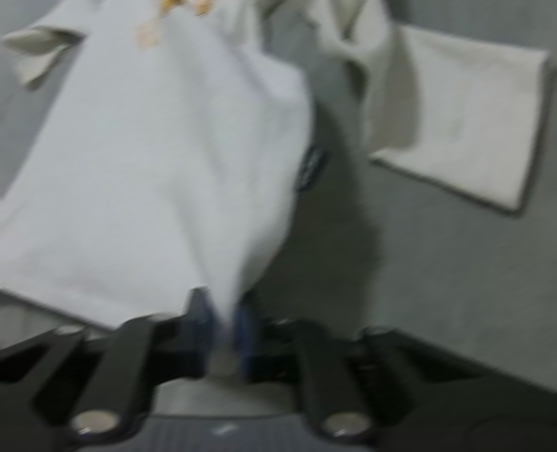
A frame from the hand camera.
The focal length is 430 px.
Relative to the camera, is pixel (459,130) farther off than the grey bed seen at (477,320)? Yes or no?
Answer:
yes
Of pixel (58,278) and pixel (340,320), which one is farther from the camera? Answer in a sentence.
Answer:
Pixel (58,278) is farther.
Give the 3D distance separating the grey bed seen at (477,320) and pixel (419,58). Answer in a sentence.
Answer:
The distance is about 13.9 cm.
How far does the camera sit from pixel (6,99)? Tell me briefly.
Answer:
About 53.3 cm.
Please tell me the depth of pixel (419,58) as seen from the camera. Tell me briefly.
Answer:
21.3 cm from the camera.
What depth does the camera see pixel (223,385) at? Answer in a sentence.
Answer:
Its depth is about 21.0 cm.
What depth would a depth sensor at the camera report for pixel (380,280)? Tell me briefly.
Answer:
19.3 cm, roughly.
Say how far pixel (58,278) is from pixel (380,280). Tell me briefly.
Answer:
Looks like 21.4 cm.
